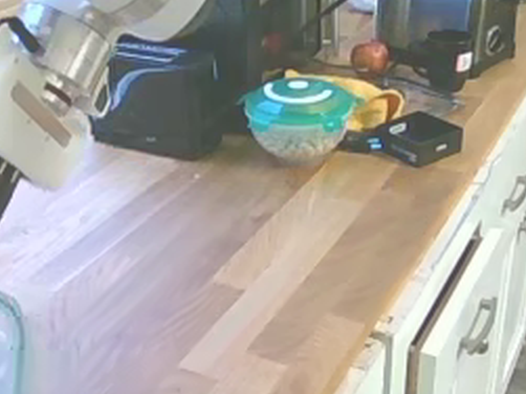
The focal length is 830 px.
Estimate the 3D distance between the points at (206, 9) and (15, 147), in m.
0.189
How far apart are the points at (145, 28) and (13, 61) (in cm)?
10.4
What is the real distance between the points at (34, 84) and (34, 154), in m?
0.069
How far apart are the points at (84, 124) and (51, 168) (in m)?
0.052
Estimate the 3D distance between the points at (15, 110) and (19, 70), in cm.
3.4
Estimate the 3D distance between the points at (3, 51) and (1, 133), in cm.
6.5
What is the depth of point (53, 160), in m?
0.743
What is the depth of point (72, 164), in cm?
78.0
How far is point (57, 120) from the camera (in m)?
0.729
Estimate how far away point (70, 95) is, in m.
0.702
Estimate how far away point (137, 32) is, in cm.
65.2
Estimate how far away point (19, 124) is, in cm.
66.4
